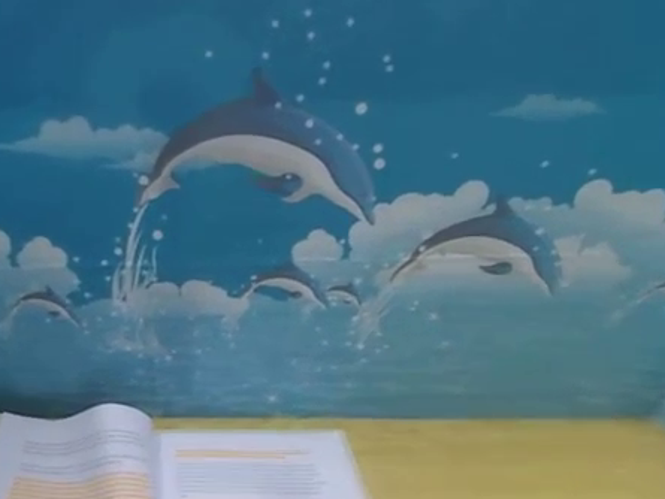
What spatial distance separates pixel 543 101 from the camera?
601mm

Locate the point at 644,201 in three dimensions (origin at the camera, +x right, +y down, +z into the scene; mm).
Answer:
(255, -42, 685)

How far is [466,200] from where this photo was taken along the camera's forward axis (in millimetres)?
645

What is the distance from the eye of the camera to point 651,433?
34.32 inches

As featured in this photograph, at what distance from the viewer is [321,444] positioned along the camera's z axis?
75.5cm

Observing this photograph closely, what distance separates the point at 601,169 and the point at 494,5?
187 mm

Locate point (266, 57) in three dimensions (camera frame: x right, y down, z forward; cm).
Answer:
(-4.8, -15.5, 53.2)

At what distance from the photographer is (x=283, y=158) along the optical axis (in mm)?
587

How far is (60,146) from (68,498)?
0.35m

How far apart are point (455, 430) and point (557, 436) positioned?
0.364 ft

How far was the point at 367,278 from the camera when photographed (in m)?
0.68

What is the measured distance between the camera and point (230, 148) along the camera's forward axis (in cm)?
57.2

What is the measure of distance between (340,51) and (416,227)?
0.19 meters

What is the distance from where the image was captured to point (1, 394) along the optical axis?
686 mm

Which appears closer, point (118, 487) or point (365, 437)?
point (118, 487)

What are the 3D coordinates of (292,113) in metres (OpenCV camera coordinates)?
(-0.031, -0.115, 0.561)

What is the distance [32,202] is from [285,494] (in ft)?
1.28

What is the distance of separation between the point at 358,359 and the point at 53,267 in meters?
0.33

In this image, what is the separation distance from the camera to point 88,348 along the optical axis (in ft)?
2.18
